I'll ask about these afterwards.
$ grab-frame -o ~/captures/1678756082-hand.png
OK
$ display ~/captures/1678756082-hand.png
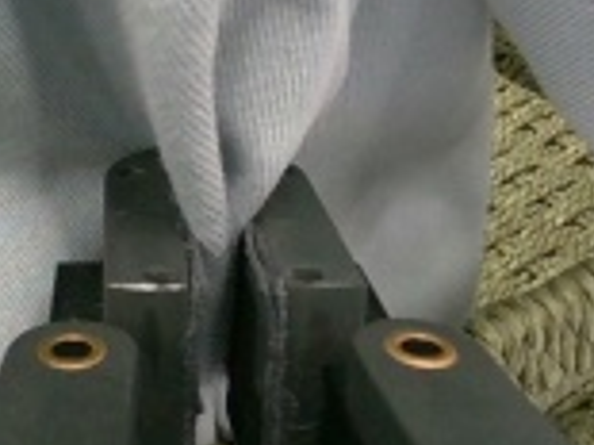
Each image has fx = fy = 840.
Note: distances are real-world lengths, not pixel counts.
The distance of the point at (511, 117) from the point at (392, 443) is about twenty-nine centimetres.
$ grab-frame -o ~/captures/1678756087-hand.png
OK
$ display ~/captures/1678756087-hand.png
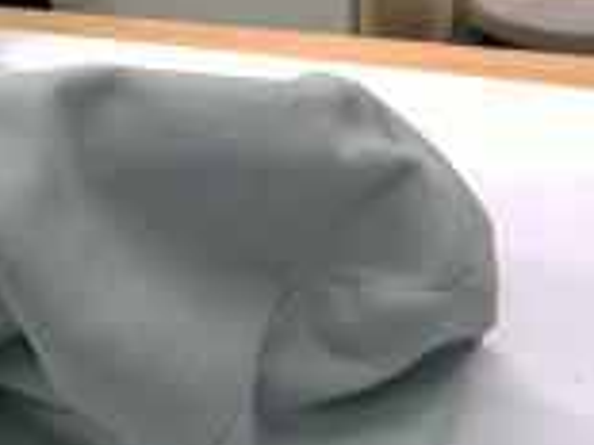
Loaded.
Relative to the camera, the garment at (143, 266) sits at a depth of twenty-two centimetres.
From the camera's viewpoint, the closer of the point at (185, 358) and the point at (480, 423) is the point at (185, 358).
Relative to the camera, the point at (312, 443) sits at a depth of twenty-six centimetres.
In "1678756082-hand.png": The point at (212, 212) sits nine centimetres from the camera.
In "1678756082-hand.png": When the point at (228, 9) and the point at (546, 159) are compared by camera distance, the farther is the point at (546, 159).
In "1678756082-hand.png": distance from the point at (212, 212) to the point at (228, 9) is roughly two centimetres
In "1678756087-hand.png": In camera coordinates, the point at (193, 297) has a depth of twenty-three centimetres.
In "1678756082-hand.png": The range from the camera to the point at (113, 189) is nine centimetres.
